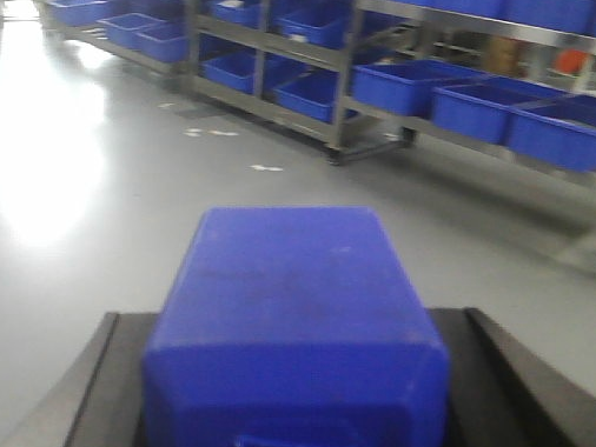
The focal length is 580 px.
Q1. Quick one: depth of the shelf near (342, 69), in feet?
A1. around 9.4 feet

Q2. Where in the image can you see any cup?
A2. cup not visible

